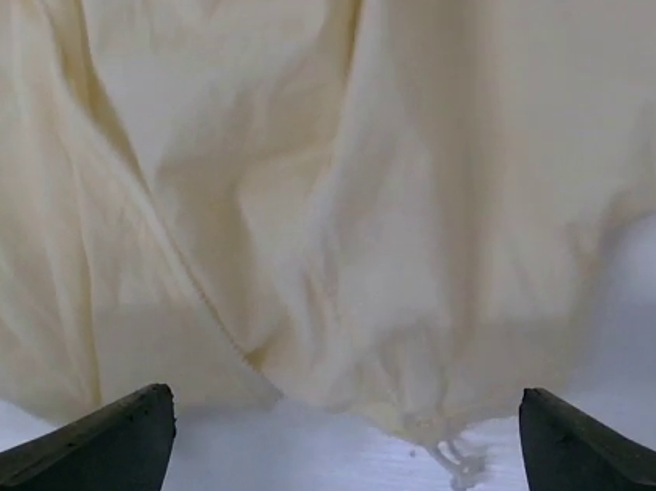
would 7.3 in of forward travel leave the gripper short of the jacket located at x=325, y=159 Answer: No
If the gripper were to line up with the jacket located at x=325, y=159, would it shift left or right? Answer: Left, that's it.
